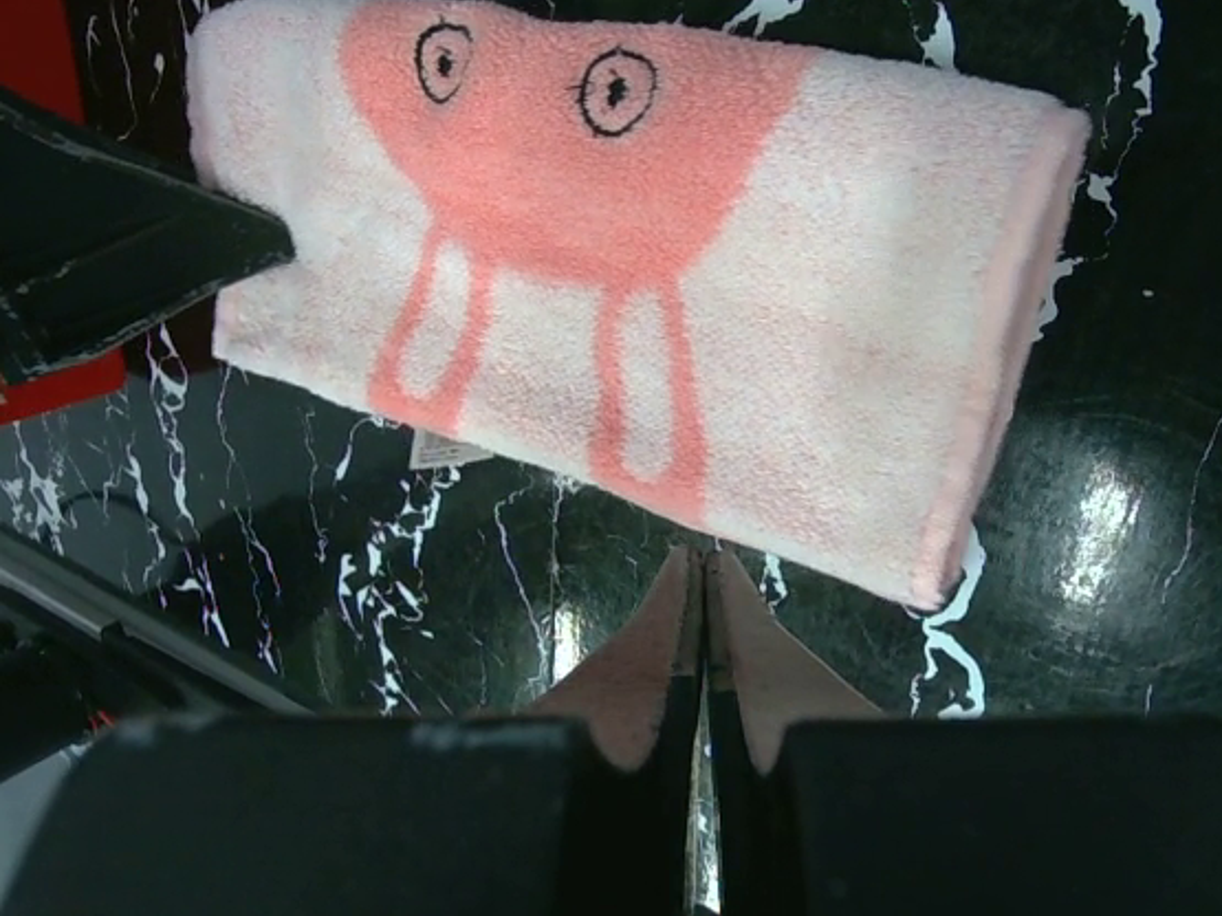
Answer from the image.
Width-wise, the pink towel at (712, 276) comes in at 114 millimeters.
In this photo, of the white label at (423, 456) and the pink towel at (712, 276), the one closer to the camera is the pink towel.
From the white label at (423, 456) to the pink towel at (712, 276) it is 146 millimeters.
